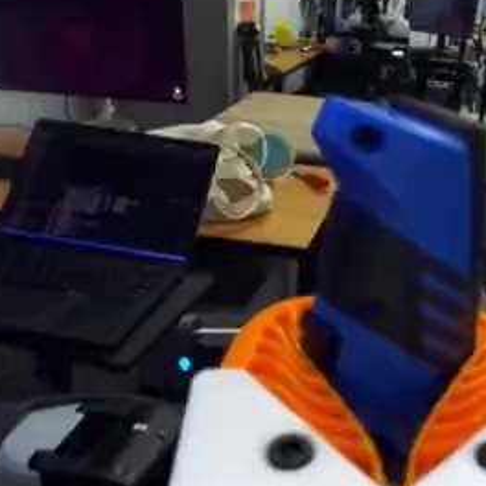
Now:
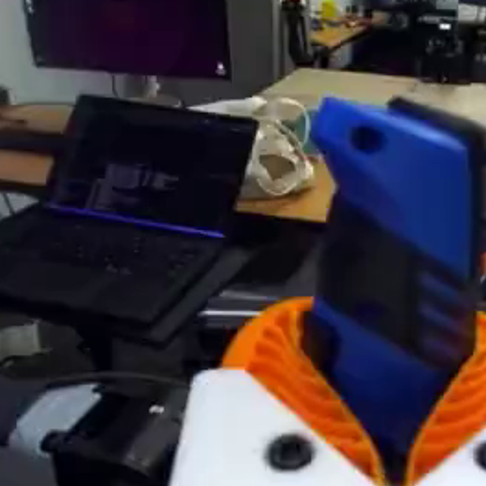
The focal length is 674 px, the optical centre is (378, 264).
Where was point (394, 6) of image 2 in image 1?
[347, 32]
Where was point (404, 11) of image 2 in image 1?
[356, 38]
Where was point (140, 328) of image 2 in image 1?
[103, 352]
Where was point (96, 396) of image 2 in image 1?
[79, 416]
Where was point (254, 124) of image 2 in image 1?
[215, 148]
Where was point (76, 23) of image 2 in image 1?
[29, 46]
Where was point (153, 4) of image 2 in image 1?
[109, 29]
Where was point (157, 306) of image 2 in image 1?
[120, 329]
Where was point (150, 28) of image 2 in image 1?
[105, 52]
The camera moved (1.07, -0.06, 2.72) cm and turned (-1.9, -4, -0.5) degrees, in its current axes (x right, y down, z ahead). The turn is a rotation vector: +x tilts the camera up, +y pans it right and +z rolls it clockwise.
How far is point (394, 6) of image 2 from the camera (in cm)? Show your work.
Same point in image 1: (347, 32)
Lens distortion: small
Without the rotation = (347, 32) rotated by (1.9, 4, 0.5) degrees = (396, 7)
Parallax in x = 396 − 394 = 2 px, too small to triangulate
Depth by eye ≈ 386.0 cm
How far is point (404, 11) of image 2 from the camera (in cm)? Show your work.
Same point in image 1: (356, 38)
Lens distortion: small
Without the rotation = (356, 38) rotated by (1.9, 4, 0.5) degrees = (405, 13)
Parallax in y = 13 − 11 = 2 px, too small to triangulate
Depth by eye ≈ 376.7 cm
